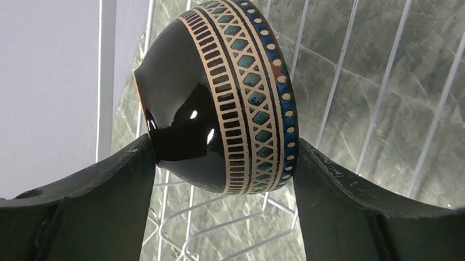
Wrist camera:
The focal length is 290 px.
Quick check: width of the glossy brown ceramic bowl at (238,80), in inches? Leave out the unit. Answer: 2.6
From this vantage point, how far off is the glossy brown ceramic bowl at (238,80), in inches? Leave out the unit. Answer: 4.5
